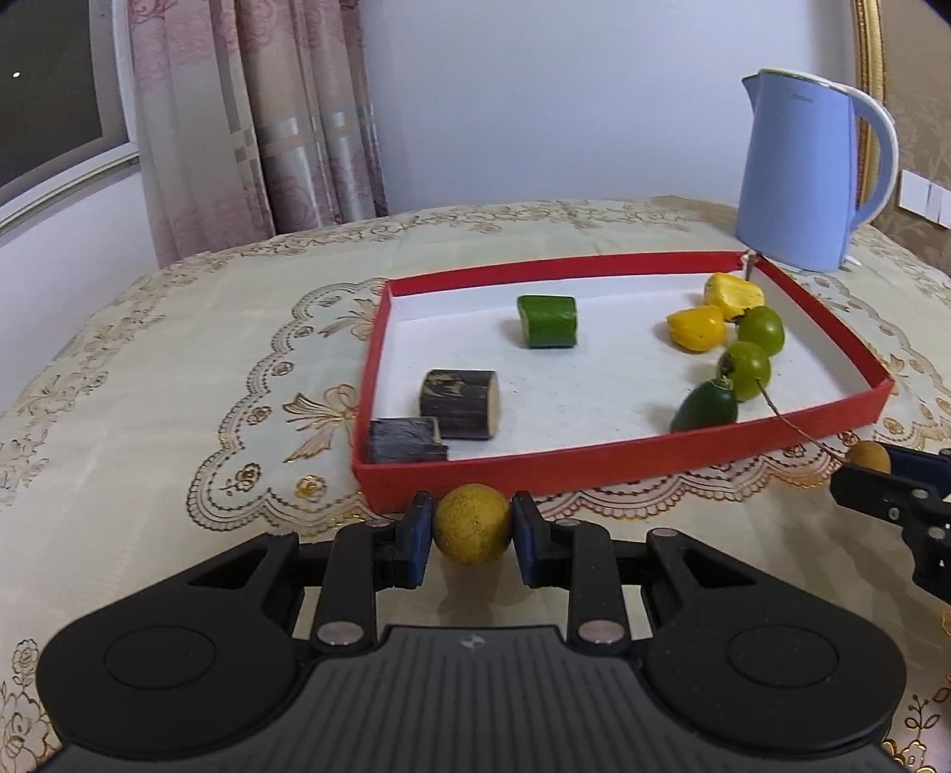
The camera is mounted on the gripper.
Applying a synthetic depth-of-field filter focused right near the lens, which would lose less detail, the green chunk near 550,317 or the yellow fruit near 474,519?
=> the yellow fruit
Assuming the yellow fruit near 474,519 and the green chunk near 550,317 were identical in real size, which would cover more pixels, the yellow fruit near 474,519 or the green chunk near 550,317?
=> the yellow fruit
